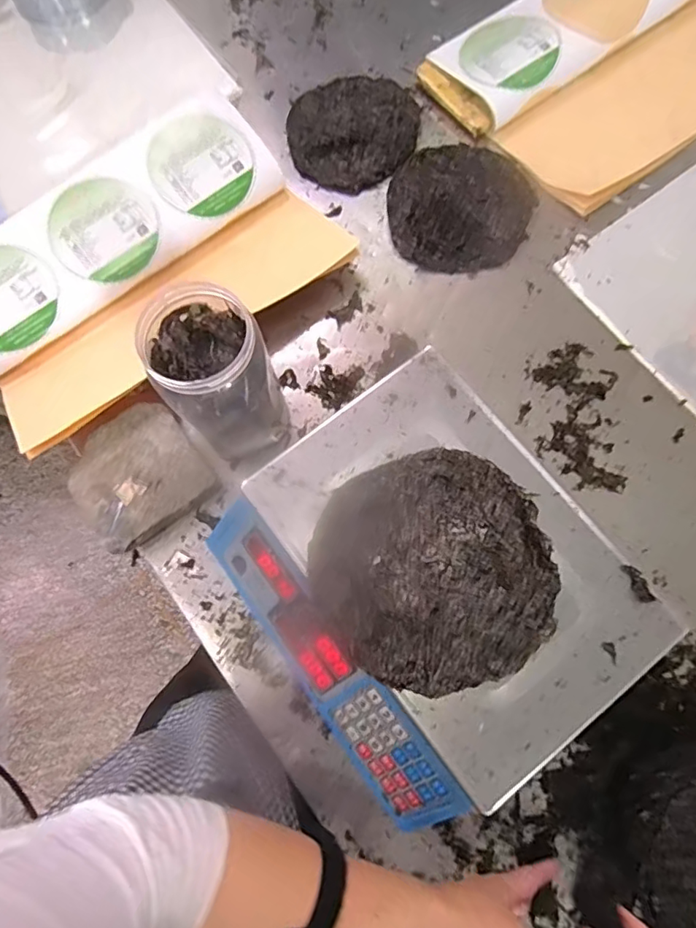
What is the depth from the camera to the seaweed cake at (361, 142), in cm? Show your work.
Edges: (285, 131), (419, 131)
True size across the view ≈ 20.0 cm
Size in pixels = 419 - 285 = 134 px
Focal length ≈ 540 px
Distance from the camera = focal length · true size / size in pixels = 540 · 20.0 / 134 = 80.6 cm
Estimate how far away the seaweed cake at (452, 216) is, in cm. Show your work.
Edges: (386, 205), (537, 205)
True size across the view ≈ 21.4 cm
Size in pixels = 537 - 386 = 151 px
Distance from the camera = focal length · true size / size in pixels = 540 · 21.4 / 151 = 76.5 cm
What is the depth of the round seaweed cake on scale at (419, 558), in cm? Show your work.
Edges: (307, 572), (559, 572)
True size across the view ≈ 20.9 cm
Size in pixels = 559 - 307 = 252 px
Distance from the camera = focal length · true size / size in pixels = 540 · 20.9 / 252 = 44.8 cm
